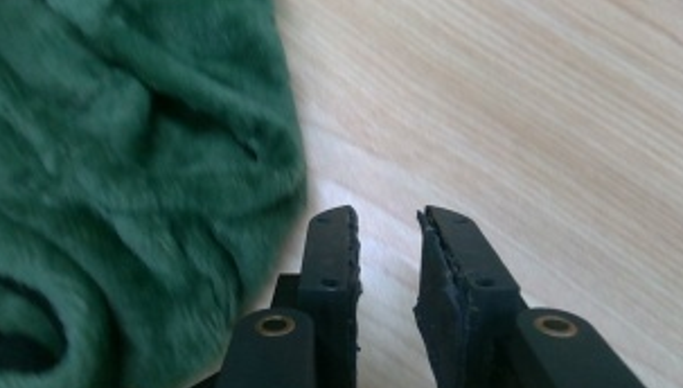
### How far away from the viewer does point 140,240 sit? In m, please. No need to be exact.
Roughly 0.12 m from the viewpoint.

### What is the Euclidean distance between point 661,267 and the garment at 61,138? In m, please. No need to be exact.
Around 0.16 m.

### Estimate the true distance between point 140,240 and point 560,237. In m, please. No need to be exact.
About 0.11 m, straight-line.

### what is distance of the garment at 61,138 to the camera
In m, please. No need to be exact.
Estimated at 0.13 m.

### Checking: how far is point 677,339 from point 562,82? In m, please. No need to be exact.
Best guess: 0.08 m.

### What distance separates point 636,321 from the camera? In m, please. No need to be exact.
About 0.12 m.

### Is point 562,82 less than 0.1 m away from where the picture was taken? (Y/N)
N

